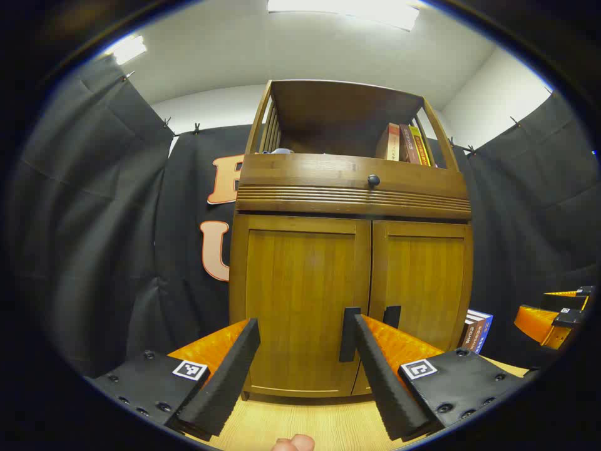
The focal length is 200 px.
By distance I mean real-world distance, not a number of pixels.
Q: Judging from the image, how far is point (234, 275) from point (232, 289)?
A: approx 1.5in
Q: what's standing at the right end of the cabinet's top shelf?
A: A few upright books
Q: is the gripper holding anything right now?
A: No, the jaws are open with nothing between them.
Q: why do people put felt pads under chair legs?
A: They keep the legs from scratching the floor and cut down on noise when the chair moves.
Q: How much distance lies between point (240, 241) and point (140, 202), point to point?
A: Somewhere around 29.8in.
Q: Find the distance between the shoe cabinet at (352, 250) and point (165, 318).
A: About 39.5in.
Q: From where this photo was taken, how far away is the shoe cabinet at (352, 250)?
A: 15.9in or so.
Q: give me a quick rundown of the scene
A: A wooden cabinet with two closed doors, a drawer and an open top shelf stands in the middle of the view. Black cloth hangs around it, with large pinkish letters on the left side. The open gripper jaws, with orange parts and printed square markers, are in the foreground.
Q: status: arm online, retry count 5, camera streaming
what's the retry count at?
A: 5 retries
